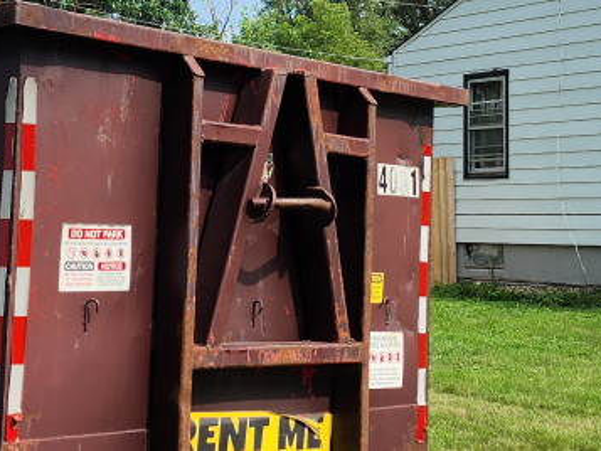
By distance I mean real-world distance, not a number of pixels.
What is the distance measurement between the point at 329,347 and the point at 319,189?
635 millimetres

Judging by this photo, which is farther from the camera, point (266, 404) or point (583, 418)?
point (583, 418)

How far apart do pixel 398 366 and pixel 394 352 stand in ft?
0.22

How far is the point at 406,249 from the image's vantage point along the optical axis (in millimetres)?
5023

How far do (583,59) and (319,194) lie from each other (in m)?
11.2

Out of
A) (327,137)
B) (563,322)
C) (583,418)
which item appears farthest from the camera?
(563,322)

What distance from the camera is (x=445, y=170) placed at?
52.8 feet

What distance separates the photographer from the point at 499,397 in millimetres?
8096

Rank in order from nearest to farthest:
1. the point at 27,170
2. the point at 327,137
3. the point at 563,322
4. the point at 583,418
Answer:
the point at 27,170 < the point at 327,137 < the point at 583,418 < the point at 563,322

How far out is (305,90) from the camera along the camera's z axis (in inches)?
171

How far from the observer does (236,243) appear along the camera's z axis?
13.6 feet

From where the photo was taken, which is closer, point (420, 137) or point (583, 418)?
point (420, 137)

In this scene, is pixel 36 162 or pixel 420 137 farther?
pixel 420 137

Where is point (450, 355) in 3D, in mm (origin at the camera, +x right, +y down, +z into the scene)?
(1358, 1183, 9986)

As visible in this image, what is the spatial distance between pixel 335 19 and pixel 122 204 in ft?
95.8

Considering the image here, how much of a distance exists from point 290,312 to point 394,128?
1.03 meters

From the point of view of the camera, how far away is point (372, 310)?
4870 mm

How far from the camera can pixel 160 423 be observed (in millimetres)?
4121

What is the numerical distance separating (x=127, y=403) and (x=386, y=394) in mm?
1327

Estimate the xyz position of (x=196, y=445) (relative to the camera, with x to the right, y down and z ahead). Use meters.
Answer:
(-0.40, 0.83, 4.18)

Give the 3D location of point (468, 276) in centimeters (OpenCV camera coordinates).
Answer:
(245, 75, 1602)

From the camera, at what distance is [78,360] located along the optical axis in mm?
3915

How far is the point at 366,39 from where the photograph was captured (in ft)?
139
